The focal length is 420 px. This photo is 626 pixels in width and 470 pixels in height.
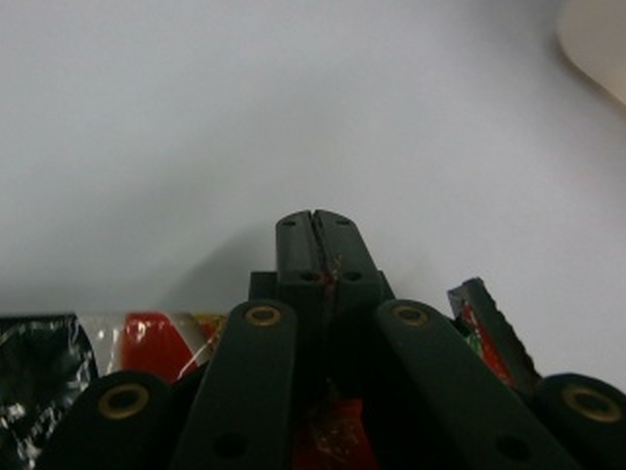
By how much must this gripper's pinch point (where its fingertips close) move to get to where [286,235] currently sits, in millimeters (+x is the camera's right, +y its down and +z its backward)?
(-5, -6, 21)

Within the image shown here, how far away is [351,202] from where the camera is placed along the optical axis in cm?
13.8

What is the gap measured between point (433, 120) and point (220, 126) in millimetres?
74

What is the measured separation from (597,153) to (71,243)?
17.8cm

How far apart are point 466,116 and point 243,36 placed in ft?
0.284

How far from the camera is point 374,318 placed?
74 mm

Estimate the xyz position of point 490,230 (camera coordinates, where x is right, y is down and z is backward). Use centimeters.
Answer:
(5.6, -0.2, -14.1)

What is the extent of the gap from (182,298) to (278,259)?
1.89 inches

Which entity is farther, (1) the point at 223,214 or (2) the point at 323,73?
(2) the point at 323,73

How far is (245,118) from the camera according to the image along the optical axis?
0.144 m

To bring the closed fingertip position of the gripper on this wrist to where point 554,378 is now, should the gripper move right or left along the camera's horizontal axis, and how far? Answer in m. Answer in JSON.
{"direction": "right", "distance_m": 0.035}

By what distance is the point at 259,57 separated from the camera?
0.154 meters

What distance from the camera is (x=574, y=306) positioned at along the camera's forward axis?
135 millimetres

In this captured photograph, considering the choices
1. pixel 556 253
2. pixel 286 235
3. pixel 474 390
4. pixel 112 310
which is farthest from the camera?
pixel 556 253

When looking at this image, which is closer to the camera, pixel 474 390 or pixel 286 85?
pixel 474 390

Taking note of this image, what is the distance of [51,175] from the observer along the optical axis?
127mm

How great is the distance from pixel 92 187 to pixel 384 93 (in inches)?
4.13

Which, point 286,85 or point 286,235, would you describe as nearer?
point 286,235

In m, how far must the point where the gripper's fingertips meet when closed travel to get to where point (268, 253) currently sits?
0.019

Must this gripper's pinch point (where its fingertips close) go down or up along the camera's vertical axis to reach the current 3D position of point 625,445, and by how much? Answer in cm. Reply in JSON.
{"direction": "down", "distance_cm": 1.8}

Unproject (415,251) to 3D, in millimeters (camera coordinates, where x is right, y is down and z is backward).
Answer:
(31, 5, -135)

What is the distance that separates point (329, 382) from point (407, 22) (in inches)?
5.74

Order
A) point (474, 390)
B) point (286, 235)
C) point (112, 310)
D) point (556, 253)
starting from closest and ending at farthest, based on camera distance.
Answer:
point (474, 390) < point (286, 235) < point (112, 310) < point (556, 253)

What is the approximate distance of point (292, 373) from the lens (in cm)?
5.9

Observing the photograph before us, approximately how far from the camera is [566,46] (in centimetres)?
16.3

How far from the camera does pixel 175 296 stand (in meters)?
0.119

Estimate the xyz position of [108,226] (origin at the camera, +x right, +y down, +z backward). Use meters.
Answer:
(-0.062, -0.003, -0.124)
